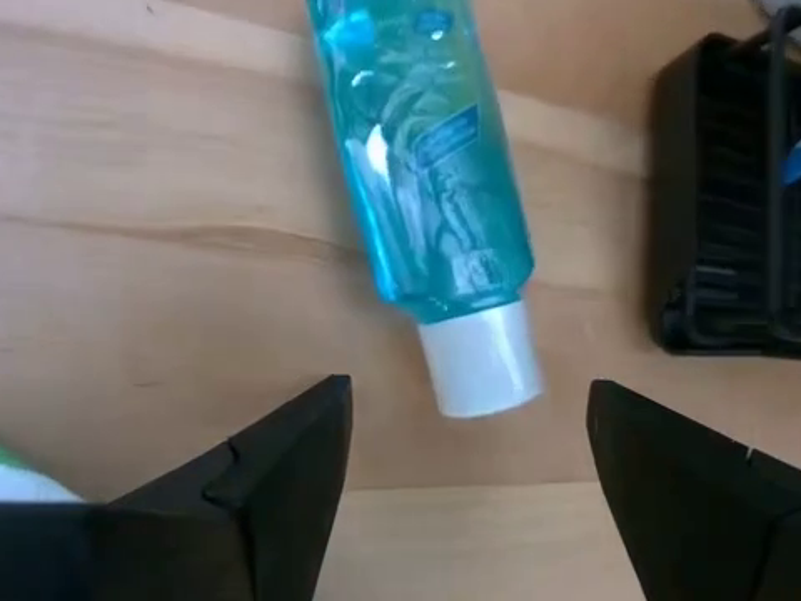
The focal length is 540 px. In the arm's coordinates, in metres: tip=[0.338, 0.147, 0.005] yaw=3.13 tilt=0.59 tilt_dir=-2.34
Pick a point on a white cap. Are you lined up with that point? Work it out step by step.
White cap: at (478, 344)
Going straight down, the gripper lands at: (468, 399)
Gap right in the image ≈ -0.002 m
Gap up in the image ≈ 0.011 m
Image right, in the arm's axes = (cos(yaw), sin(yaw)) = (cos(3.13), sin(3.13)) = (-1.000, 0.012)
Image up, in the arm's axes = (-sin(yaw), cos(yaw)) = (-0.012, -1.000)
Move = gap right · image right + gap up · image up = -0.002 · (-1.000, 0.012) + 0.011 · (-0.012, -1.000) = (0.002, -0.011) m
Goal = tip + move = (0.338, 0.147) + (0.002, -0.011) = (0.340, 0.136) m
Distance to move = √(0.002² + (-0.011)²) = 0.011 m
Lined up (within 0.02 m)? 0.011 < 0.02, so yes
